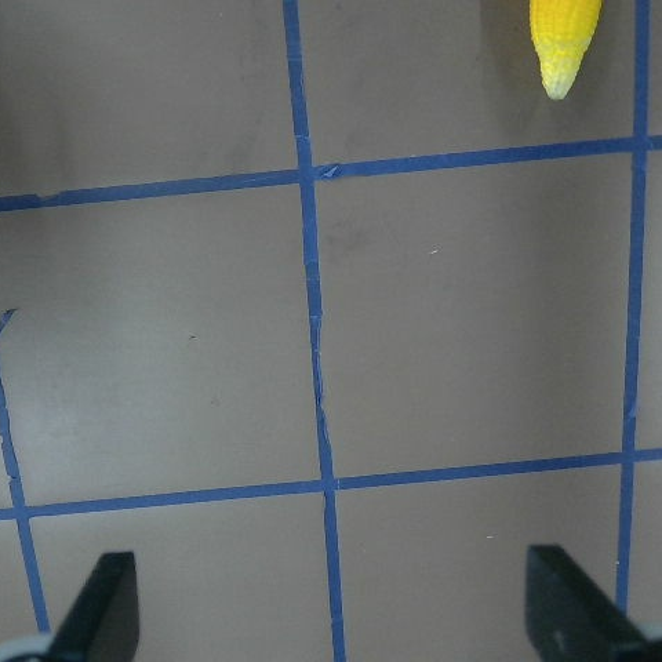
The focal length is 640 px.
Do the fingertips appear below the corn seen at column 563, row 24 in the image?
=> Yes.
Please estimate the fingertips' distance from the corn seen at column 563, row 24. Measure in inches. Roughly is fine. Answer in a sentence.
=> Measured at the fingertips, my distance to the corn seen at column 563, row 24 is 15 inches.
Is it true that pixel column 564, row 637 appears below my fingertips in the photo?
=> Yes.
